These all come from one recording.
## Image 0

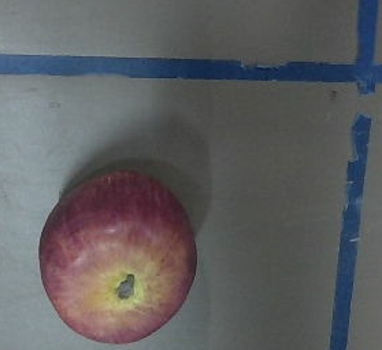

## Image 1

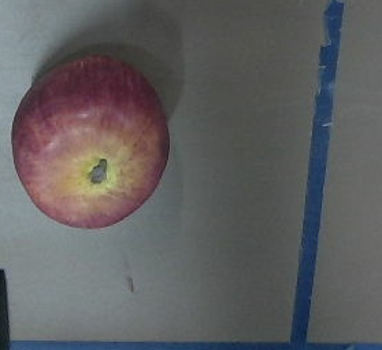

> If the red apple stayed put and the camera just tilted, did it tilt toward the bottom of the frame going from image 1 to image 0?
no
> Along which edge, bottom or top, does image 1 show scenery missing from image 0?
bottom
